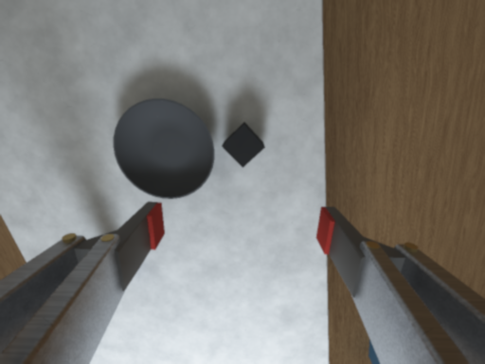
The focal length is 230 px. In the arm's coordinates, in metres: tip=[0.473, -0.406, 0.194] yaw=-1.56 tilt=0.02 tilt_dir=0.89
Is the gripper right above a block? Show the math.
Block: at (243, 144)
Where the gripper would land: (245, 142)
Error right in the image ≈ -0.004 m
Error up in the image ≈ -0.003 m
Image right, in the arm's axes = (cos(yaw), sin(yaw)) = (cos(-1.56), sin(-1.56)) = (0.011, -1.000)
Image up, in the arm's axes = (-sin(yaw), cos(yaw)) = (1.000, 0.011)
Move = error right × image right + error up × image up = -0.004 × (0.011, -1.000) + (-0.003) × (1.000, 0.011) = (-0.003, 0.004) m
New position = tip + move = (0.473, -0.406) + (-0.003, 0.004) = (0.470, -0.402) m
Distance to move = √((-0.003)² + 0.004²) = 0.005 m
Lined up (within 0.02 m)? 0.005 < 0.02, so yes
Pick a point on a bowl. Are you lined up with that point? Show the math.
Bowl: at (164, 148)
Where the gripper would land: (245, 142)
Error right in the image ≈ -0.151 m
Error up in the image ≈ -0.023 m
Image right, in the arm's axes = (cos(yaw), sin(yaw)) = (cos(-1.56), sin(-1.56)) = (0.011, -1.000)
Image up, in the arm's axes = (-sin(yaw), cos(yaw)) = (1.000, 0.011)
Move = error right × image right + error up × image up = -0.151 × (0.011, -1.000) + (-0.023) × (1.000, 0.011) = (-0.025, 0.151) m
New position = tip + move = (0.473, -0.406) + (-0.025, 0.151) = (0.448, -0.255) m
Distance to move = √((-0.025)² + 0.151²) = 0.153 m
Lined up (within 0.02 m)? 0.153 ≥ 0.02, so no
